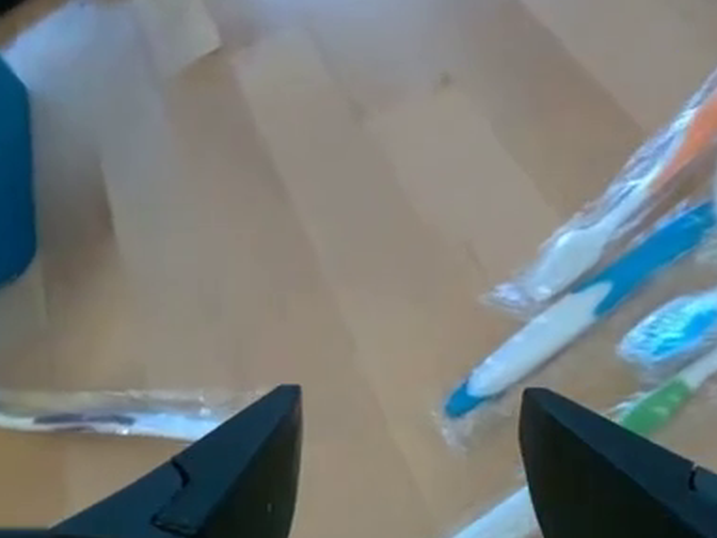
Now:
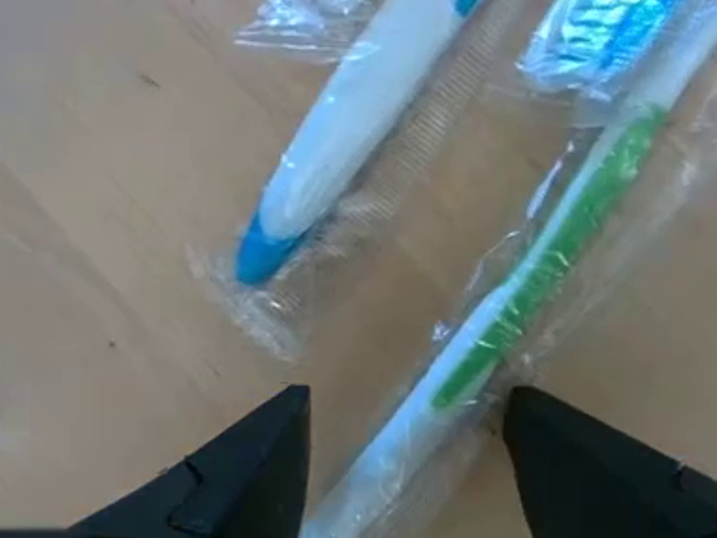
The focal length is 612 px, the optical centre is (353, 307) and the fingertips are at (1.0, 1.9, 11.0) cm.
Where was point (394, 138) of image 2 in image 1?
[548, 364]
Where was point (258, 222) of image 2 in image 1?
[466, 386]
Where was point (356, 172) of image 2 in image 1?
[524, 375]
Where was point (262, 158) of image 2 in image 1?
[475, 356]
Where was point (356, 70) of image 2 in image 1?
[536, 327]
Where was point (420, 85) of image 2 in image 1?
[567, 343]
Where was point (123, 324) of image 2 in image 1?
[380, 422]
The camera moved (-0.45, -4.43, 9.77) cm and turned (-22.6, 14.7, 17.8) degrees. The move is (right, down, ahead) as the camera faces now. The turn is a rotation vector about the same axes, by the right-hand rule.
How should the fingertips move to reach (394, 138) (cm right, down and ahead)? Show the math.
In image 1: (548, 364)
Lens distortion: small
Without the rotation = (548, 364) rotated by (22.6, -14.7, -17.8) degrees = (361, 82)
Disparity in y = 82 - 138 = -56 px
Pixels from centre = 82 - 307 = -225 px
Depth = (focal length * move down - pixels from centre * move ahead) / disparity = (612 * (-4.43) - (-225) * 9.77) / (-56) = (-2711.16 - (-2198.25)) / (-56) = -512.91 / (-56) = 9.2 cm
Right of the camera = (x - centre x) * depth / focal length = (394 - 353) * 9.2 / 612 = 0.6 cm
Down from the camera = (y - centre y) * depth / focal length = (138 - 307) * 9.2 / 612 = -2.5 cm
Offset = (right, down, depth) - fingertips = (0.6, -2.5, 9.2) - (1.0, 1.9, 11.0) = (-0.4, -4.4, -1.8) cm
Between the fingers? no
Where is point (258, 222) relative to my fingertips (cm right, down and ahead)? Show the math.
In image 1: (466, 386)
Lens distortion: small
Without the rotation = (466, 386) rotated by (22.6, -14.7, -17.8) degrees = (290, 129)
Disparity in y = 129 - 222 = -93 px
Pixels from centre = 129 - 307 = -178 px
Depth = (focal length * move down - pixels from centre * move ahead) / disparity = (612 * (-4.43) - (-178) * 9.77) / (-93) = (-2711.16 - (-1739.06)) / (-93) = -972.1 / (-93) = 10.5 cm
Right of the camera = (x - centre x) * depth / focal length = (258 - 353) * 10.5 / 612 = -1.6 cm
Down from the camera = (y - centre y) * depth / focal length = (222 - 307) * 10.5 / 612 = -1.5 cm
Offset = (right, down, depth) - fingertips = (-1.6, -1.5, 10.5) - (1.0, 1.9, 11.0) = (-2.6, -3.4, -0.5) cm
Between the fingers? no
